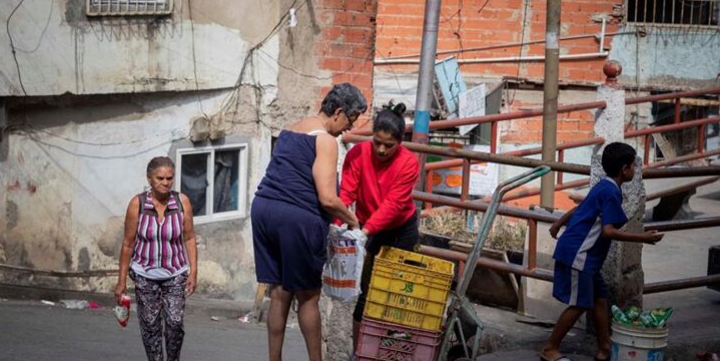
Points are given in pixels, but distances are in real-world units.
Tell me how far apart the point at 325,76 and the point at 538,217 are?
200 inches

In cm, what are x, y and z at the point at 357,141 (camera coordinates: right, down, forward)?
(-1, -28, 783)

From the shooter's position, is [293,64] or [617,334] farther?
[293,64]

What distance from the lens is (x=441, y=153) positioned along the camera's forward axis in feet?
23.9

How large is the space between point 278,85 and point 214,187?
133cm

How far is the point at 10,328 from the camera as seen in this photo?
840 centimetres

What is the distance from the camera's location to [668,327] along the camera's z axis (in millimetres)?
7143

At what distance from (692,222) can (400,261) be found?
2.03 metres

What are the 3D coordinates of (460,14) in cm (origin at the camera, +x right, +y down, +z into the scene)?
(171, -283, 1830)

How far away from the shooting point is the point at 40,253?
1064 centimetres

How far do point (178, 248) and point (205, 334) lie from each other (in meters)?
3.38

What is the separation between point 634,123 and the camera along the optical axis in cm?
1890

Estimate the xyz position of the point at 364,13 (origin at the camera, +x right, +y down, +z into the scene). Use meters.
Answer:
(0.04, -1.80, 11.57)

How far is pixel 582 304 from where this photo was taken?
634 cm

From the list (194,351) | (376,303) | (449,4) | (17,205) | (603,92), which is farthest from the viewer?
(449,4)

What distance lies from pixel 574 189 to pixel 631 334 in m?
7.19

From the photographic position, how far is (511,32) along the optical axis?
18471mm

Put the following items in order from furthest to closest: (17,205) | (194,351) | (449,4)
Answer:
(449,4) → (17,205) → (194,351)

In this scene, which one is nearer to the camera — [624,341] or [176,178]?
[624,341]

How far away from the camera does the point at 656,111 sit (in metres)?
19.2

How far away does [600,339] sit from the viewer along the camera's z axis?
655cm

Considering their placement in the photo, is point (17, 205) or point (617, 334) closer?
point (617, 334)

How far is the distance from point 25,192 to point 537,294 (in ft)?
17.7
